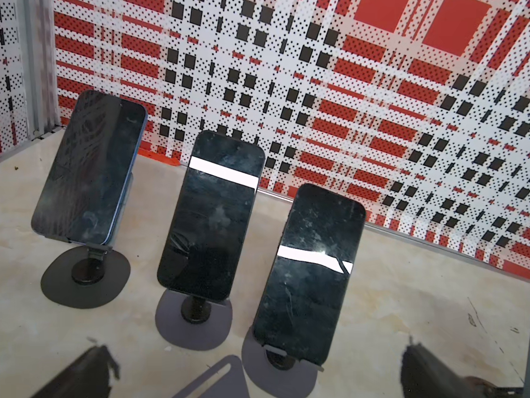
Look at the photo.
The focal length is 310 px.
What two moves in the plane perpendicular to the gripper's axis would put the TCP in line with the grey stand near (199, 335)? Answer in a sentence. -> Move the gripper 6 centimetres to the left and 18 centimetres down.
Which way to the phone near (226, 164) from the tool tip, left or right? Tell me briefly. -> The phone near (226, 164) is positioned to the gripper's left.
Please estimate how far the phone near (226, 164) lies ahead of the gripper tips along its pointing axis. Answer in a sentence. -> In the gripper's forward direction, the gap from the tips to the phone near (226, 164) measures 22 centimetres.
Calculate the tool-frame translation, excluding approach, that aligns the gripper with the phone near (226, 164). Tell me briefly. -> Shift 3 centimetres to the left and 3 centimetres down.
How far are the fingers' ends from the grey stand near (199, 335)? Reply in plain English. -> Distance from the fingertips to the grey stand near (199, 335): 25 centimetres.
